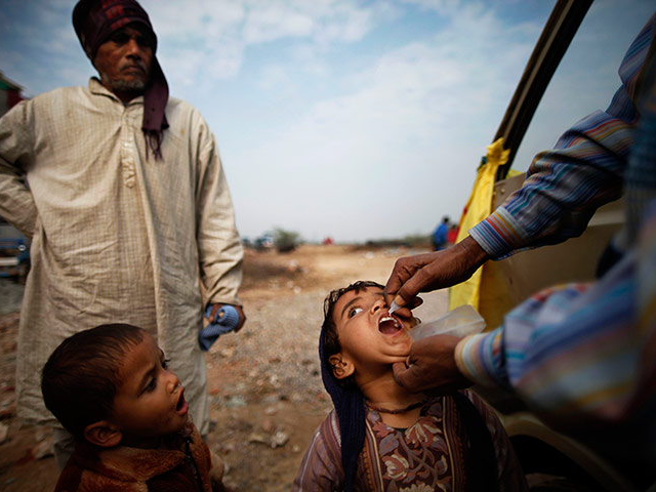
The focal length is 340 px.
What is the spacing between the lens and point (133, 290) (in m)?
2.03

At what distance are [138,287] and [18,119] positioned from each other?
4.00 ft

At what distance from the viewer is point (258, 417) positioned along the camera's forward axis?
10.8 feet

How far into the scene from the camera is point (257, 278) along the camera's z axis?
10817 mm

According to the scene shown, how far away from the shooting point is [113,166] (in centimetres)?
202

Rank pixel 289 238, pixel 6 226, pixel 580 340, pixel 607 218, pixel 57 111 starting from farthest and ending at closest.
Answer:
pixel 289 238 → pixel 6 226 → pixel 57 111 → pixel 607 218 → pixel 580 340

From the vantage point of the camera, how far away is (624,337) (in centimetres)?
45

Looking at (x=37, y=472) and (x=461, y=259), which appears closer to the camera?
(x=461, y=259)

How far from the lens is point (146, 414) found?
124 cm

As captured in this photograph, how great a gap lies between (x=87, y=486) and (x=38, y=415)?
132 centimetres

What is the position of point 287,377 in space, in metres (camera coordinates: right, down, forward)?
(-0.50, 1.61, 4.13)

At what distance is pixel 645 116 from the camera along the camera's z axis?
19.8 inches

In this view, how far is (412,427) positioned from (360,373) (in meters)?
0.29

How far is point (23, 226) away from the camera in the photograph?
6.64 feet

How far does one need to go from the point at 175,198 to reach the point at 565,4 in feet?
8.09

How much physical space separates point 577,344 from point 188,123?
2514 mm

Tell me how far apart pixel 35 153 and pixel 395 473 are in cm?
264

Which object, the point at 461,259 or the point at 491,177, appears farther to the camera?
the point at 491,177

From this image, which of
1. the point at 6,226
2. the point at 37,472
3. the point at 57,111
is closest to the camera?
the point at 57,111

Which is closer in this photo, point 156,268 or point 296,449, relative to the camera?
point 156,268

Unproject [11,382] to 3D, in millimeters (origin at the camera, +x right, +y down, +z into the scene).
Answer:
(-3667, 1585, 3787)

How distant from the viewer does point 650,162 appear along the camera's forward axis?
49 cm

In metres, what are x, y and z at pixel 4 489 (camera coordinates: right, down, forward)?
(-2.37, 1.78, 2.39)
